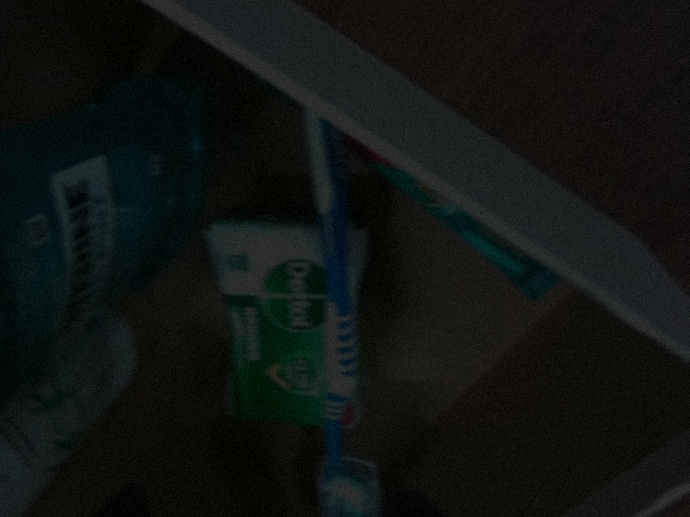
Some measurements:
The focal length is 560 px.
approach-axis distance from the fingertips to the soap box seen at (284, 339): 11.3 cm
